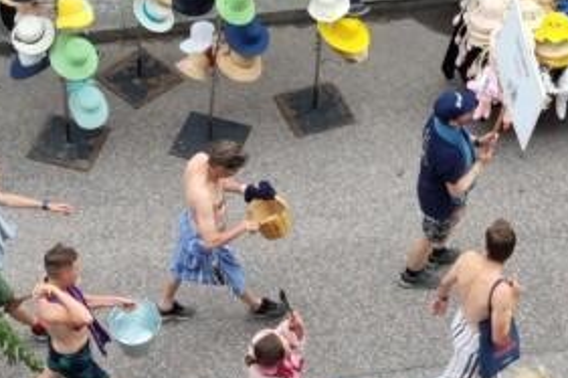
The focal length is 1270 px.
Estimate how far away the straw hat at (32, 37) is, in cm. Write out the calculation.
Edges: (9, 35), (55, 35)
Physical span ≈ 31.2 cm
Apparent span = 55 − 9 = 46 px
Depth = focal length × physical span ÷ apparent span = 1270 × 31.2 ÷ 46 = 861.4 cm
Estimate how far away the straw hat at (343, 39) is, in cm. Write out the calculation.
Edges: (317, 32), (370, 32)
Physical span ≈ 38.0 cm
Apparent span = 370 − 317 = 53 px
Depth = focal length × physical span ÷ apparent span = 1270 × 38.0 ÷ 53 = 910.6 cm
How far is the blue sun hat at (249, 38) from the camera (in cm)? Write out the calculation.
Edges: (224, 38), (269, 38)
Physical span ≈ 32.2 cm
Apparent span = 269 − 224 = 45 px
Depth = focal length × physical span ÷ apparent span = 1270 × 32.2 ÷ 45 = 908.8 cm
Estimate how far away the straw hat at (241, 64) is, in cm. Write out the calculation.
Edges: (215, 57), (262, 74)
Physical span ≈ 36.4 cm
Apparent span = √((262 − 215)² + (74 − 57)²) = 50 px
Depth = focal length × physical span ÷ apparent span = 1270 × 36.4 ÷ 50 = 924.6 cm
